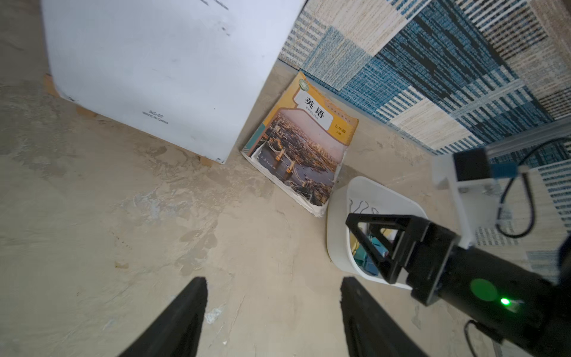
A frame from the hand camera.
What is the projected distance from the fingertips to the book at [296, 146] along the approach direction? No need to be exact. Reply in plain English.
Depth-wise, along the approach, the book at [296, 146] lies in front of the fingers by 12 in.
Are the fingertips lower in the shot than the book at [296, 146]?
Yes.
